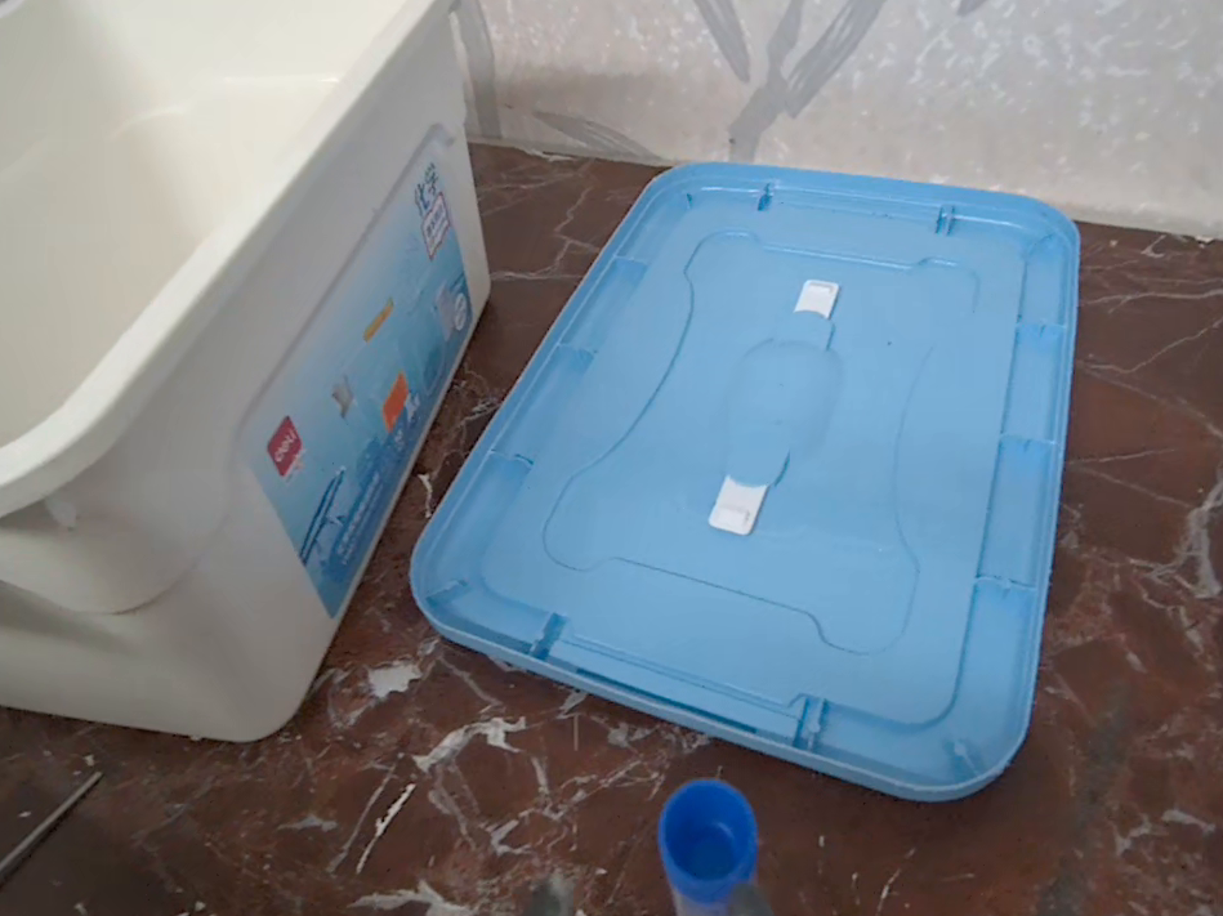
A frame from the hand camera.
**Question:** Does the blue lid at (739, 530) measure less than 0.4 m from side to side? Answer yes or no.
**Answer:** Yes.

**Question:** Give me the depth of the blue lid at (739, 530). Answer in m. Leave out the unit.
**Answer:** 0.372

